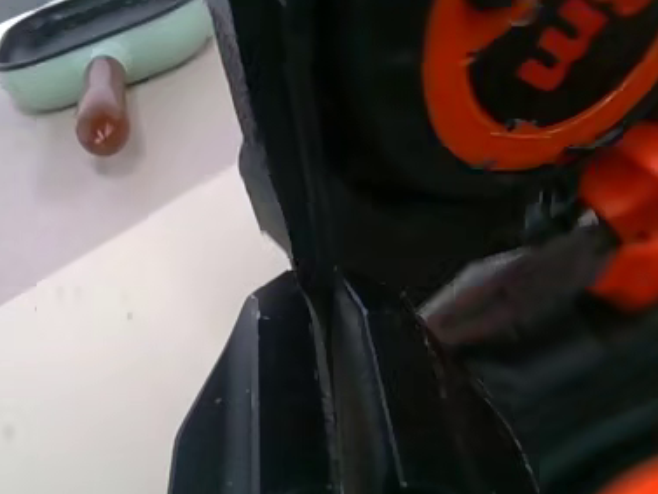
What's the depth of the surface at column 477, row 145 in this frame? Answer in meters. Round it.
Roughly 0.10 meters.
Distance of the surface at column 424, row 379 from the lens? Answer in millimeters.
Roughly 71 millimeters.
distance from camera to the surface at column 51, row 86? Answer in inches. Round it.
Roughly 18 inches.
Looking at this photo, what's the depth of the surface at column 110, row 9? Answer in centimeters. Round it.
Roughly 51 centimeters.
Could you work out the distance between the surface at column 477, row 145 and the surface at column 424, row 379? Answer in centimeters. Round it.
Roughly 4 centimeters.
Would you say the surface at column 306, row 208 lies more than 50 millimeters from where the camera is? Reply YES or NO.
YES.
